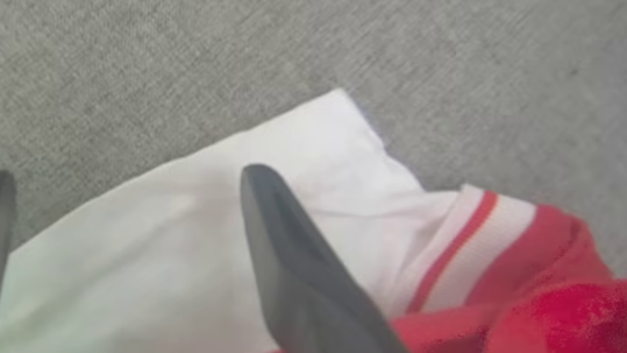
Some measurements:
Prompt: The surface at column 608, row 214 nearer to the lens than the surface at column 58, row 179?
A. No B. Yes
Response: A. No

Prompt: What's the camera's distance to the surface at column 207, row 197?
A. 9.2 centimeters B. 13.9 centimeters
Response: B. 13.9 centimeters

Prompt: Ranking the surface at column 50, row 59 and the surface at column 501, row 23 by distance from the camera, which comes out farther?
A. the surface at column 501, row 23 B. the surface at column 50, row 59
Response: A. the surface at column 501, row 23

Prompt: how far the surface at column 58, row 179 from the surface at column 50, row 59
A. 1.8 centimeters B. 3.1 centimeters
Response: B. 3.1 centimeters

